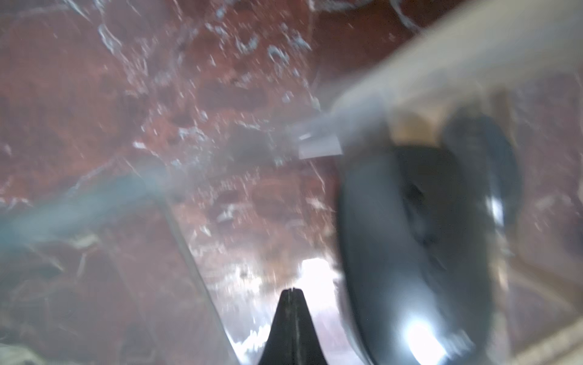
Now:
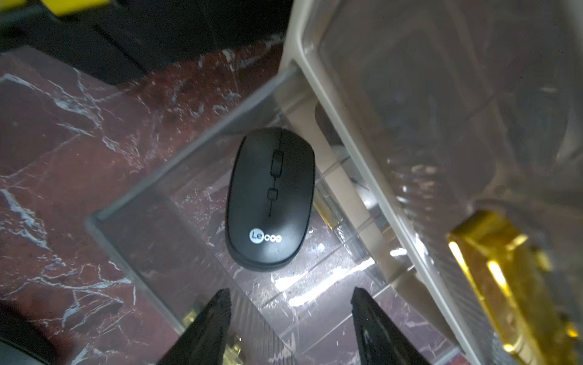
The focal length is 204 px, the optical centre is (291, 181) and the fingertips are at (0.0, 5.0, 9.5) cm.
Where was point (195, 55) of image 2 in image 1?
out of view
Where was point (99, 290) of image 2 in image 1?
[31, 241]
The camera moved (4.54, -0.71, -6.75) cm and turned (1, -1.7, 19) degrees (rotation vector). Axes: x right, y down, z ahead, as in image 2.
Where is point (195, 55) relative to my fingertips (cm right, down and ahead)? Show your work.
Same point in image 1: out of view, so can't triangulate
Depth ≈ 21.9 cm
Right of the camera ≈ -10.3 cm
Down from the camera ≈ -12.7 cm
Offset = (right, down, depth) - fingertips = (-10.3, -12.7, 21.9) - (0.0, 5.0, 9.5) = (-10.3, -17.7, 12.4) cm
If I closed now, would that point be between the fingertips? no
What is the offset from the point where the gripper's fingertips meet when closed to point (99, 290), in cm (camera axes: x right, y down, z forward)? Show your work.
Same point in image 1: (31, 241)
Lens distortion: small, but non-square pixels can throw off triangulation
Depth ≈ 22.4 cm
Right of the camera ≈ -21.1 cm
Down from the camera ≈ 11.2 cm
Offset = (right, down, depth) - fingertips = (-21.1, 11.2, 22.4) - (0.0, 5.0, 9.5) = (-21.1, 6.2, 12.9) cm
If I closed now, would that point be between the fingertips? no
